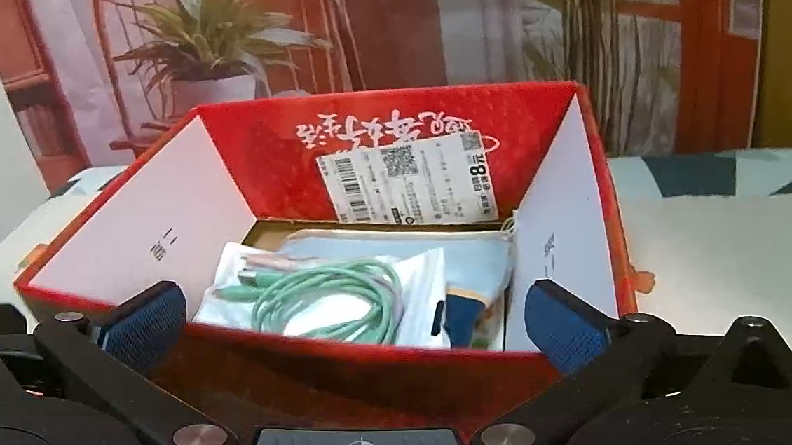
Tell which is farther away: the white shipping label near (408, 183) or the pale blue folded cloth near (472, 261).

white shipping label

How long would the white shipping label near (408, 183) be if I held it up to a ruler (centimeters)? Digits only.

13.3

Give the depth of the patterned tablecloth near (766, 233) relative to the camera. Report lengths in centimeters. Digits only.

33.6

